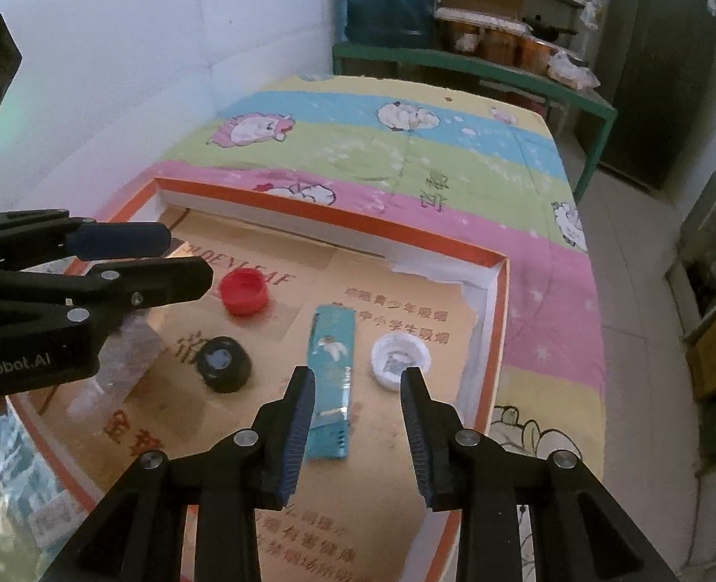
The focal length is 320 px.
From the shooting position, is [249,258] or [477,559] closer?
[477,559]

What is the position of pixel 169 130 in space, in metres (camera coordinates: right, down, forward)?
(-0.259, -0.220, 0.353)

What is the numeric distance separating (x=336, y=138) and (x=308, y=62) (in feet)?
1.60

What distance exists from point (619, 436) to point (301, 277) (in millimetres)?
907

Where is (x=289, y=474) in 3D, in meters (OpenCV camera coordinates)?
(-0.018, 0.048, 0.074)

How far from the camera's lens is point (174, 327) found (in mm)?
182

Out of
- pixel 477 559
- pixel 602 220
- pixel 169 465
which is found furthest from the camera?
pixel 602 220

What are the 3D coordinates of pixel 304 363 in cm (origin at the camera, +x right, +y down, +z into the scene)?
(-2.9, 3.9, 17.2)

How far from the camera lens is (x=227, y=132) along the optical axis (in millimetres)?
366

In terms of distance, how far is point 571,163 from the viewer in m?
1.39

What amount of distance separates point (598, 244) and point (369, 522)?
52.11 inches

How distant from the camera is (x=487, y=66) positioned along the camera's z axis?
0.64 meters

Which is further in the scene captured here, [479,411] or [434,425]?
[479,411]

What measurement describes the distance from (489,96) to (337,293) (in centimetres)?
155.5

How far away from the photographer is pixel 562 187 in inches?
11.79

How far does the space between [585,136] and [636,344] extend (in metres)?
1.46

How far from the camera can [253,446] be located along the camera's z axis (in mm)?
74

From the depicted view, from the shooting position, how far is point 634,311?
820mm

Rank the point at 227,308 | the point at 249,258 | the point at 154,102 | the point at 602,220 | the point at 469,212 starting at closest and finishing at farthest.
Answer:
the point at 227,308
the point at 249,258
the point at 469,212
the point at 154,102
the point at 602,220

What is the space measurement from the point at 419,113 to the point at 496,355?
37.3cm

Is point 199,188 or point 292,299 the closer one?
point 292,299

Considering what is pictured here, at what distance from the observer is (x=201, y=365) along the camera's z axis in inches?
6.15

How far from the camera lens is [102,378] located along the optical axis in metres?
0.14
